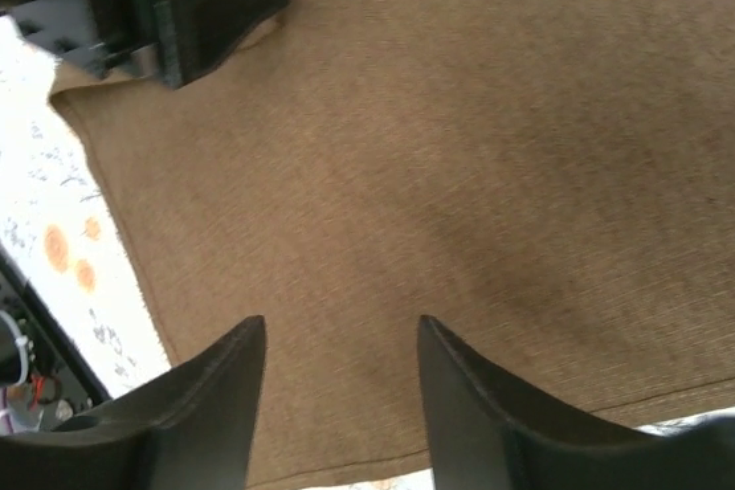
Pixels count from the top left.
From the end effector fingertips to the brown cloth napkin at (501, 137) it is ten centimetres.
